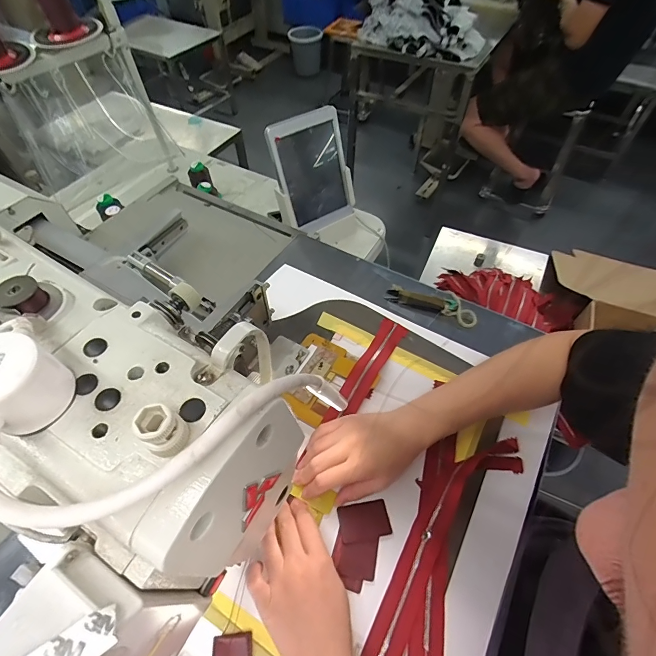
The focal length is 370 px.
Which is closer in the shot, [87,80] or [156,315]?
[156,315]

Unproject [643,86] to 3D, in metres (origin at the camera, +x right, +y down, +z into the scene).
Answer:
(1.616, -1.238, 1.913)

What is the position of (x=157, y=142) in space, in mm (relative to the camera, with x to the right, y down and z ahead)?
(-427, -467, 936)

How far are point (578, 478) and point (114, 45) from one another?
4.697ft

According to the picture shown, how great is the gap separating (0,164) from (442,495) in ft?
9.070

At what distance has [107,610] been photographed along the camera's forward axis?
0.153 m

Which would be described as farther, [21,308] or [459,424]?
[459,424]

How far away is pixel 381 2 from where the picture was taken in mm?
1490

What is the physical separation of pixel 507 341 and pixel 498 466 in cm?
18.1

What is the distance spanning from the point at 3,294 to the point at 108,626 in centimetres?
18.1

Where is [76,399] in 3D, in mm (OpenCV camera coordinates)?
(-129, 37, 191)

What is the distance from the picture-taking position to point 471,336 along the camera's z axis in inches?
20.70

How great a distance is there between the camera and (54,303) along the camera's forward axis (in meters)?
0.227

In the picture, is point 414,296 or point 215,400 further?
point 414,296

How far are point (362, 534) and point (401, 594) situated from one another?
0.202ft

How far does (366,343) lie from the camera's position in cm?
52.0

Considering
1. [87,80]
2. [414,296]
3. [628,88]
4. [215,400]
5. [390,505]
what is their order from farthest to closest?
[628,88]
[87,80]
[414,296]
[390,505]
[215,400]

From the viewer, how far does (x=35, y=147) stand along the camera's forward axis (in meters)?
0.774

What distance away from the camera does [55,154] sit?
31.30 inches

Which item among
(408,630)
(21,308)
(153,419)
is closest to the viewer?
(153,419)

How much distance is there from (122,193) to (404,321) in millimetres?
839

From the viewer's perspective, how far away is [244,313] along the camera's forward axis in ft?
1.457

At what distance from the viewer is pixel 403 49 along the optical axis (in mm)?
1451
